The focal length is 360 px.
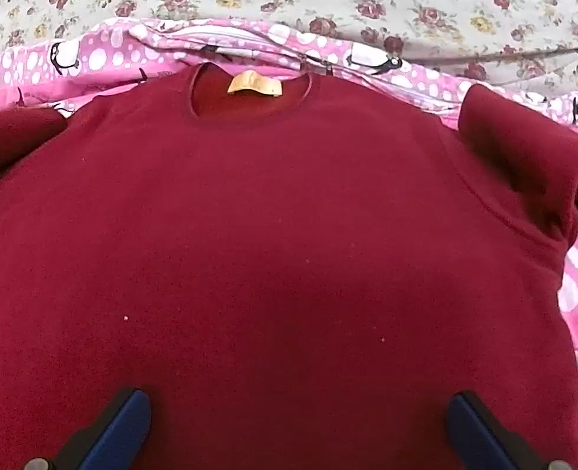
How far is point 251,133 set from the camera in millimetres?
236

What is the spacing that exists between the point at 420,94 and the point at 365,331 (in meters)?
0.264

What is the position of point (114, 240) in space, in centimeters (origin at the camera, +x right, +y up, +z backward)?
(-8.3, 0.0, -15.8)

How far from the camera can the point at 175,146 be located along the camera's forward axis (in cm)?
22.2

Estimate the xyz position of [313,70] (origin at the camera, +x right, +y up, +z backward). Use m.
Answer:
(0.021, 0.152, -0.307)

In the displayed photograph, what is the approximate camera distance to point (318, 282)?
0.140 metres

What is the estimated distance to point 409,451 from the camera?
9.3 centimetres

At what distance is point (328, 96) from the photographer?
0.276 m

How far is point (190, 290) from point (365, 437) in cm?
8.5

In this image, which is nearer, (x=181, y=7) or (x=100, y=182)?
(x=100, y=182)

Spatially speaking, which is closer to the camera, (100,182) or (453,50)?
(100,182)

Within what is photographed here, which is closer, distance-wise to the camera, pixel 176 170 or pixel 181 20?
pixel 176 170

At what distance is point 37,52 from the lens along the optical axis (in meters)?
0.305

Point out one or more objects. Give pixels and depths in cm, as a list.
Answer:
- dark red sweatshirt (218,263): 14.7 cm

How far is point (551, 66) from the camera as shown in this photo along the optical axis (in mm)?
284

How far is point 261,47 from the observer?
0.978 feet

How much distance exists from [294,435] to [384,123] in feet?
0.734

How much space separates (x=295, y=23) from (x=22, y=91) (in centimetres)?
33.0
